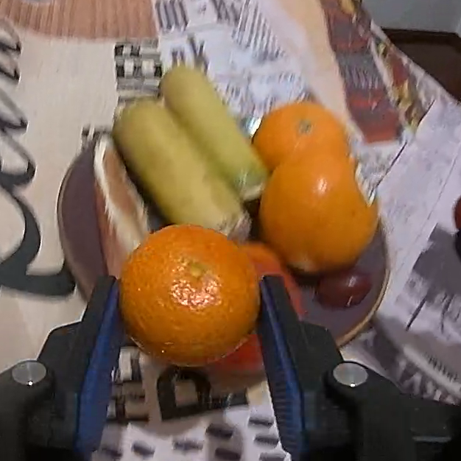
<question>i want the small orange mandarin at (189, 293) where the brown plate at (73, 205) is. how far left/right, up/down and forward/back in camera terms?
Options: right 65 mm, then up 10 mm, then forward 138 mm | left 65 mm, then up 10 mm, then forward 138 mm</question>
<answer>left 65 mm, then up 10 mm, then forward 138 mm</answer>
<question>Going by the image alone, is the brown plate at (73, 205) on the right or the left of the small dark red fruit at (342, 286)?
Options: right | left</question>
<answer>left</answer>
<question>Against the brown plate at (73, 205), is the small dark red fruit at (342, 286) down or up in the picture?
Options: up | down</question>
<answer>down</answer>
<question>Does sliding the small orange mandarin at (189, 293) across to the small dark red fruit at (342, 286) bring it closer to the camera or take it farther from the camera?
Options: closer | farther</question>
<answer>farther</answer>
<question>Is the 80 mm finger gap too small to fit the small orange mandarin at (189, 293)?
Options: No | Yes</question>
<answer>No</answer>
